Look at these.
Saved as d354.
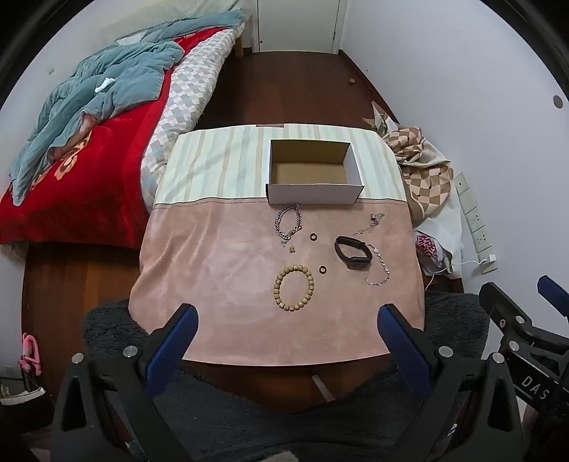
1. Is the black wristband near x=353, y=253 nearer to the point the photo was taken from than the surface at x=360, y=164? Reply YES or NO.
YES
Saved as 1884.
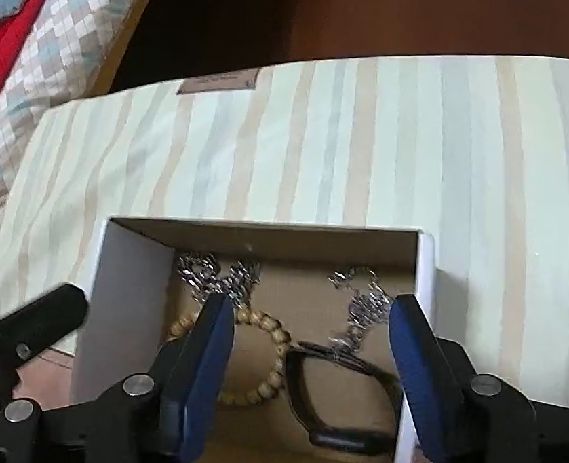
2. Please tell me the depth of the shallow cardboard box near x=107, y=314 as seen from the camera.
about 21.9 cm
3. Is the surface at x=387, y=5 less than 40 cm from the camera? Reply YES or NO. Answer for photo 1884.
NO
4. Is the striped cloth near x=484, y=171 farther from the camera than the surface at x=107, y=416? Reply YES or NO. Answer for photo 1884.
YES
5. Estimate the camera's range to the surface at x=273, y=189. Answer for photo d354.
about 37.8 cm
